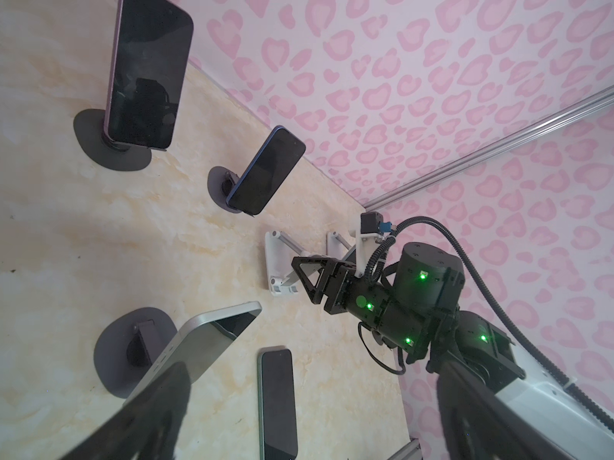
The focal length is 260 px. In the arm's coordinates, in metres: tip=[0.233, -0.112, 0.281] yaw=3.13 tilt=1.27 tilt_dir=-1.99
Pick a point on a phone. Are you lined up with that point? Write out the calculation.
Phone: pixel (280, 154)
Going straight down, the gripper lands at: (68, 407)
Offset right in the image ≈ 0.099 m
Offset up in the image ≈ 0.312 m
Image right, in the arm's axes = (cos(yaw), sin(yaw)) = (cos(3.13), sin(3.13)) = (-1.000, 0.012)
Image up, in the arm's axes = (-sin(yaw), cos(yaw)) = (-0.012, -1.000)
Move = offset right × image right + offset up × image up = 0.099 × (-1.000, 0.012) + 0.312 × (-0.012, -1.000) = (-0.103, -0.311) m
Target = tip + move = (0.233, -0.112) + (-0.103, -0.311) = (0.130, -0.423) m
Distance to move = √((-0.103)² + (-0.311)²) = 0.328 m
Lined up (within 0.02 m)? 0.328 ≥ 0.02, so no
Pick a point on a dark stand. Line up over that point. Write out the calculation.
Dark stand: pixel (119, 157)
Going straight down, the gripper lands at: (68, 407)
Offset right in the image ≈ -0.058 m (measured parallel to the ground, though from here the point appears right of the landing spot)
Offset up in the image ≈ 0.257 m
Image right, in the arm's axes = (cos(yaw), sin(yaw)) = (cos(3.13), sin(3.13)) = (-1.000, 0.012)
Image up, in the arm's axes = (-sin(yaw), cos(yaw)) = (-0.012, -1.000)
Move = offset right × image right + offset up × image up = -0.058 × (-1.000, 0.012) + 0.257 × (-0.012, -1.000) = (0.055, -0.258) m
Target = tip + move = (0.233, -0.112) + (0.055, -0.258) = (0.288, -0.370) m
Distance to move = √(0.055² + (-0.258)²) = 0.264 m
Lined up already (within 0.02 m)? 0.264 ≥ 0.02, so no
